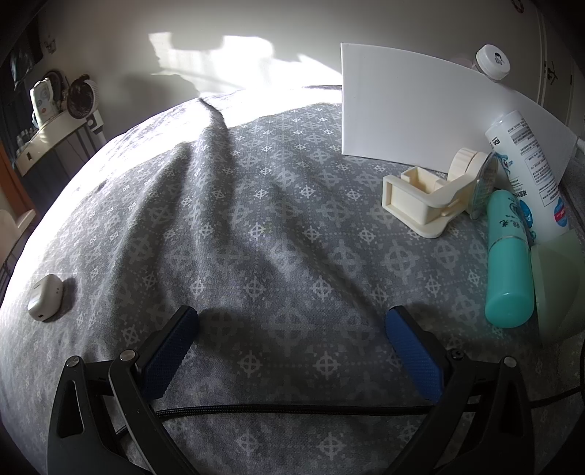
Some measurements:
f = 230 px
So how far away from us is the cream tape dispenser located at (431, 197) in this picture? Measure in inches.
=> 4.6
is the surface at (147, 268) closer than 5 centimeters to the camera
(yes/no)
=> no
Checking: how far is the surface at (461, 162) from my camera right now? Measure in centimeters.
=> 13.0
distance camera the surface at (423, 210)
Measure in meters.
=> 0.121
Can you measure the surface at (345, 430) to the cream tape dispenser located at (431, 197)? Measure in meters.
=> 0.132
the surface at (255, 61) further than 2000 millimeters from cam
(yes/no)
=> no
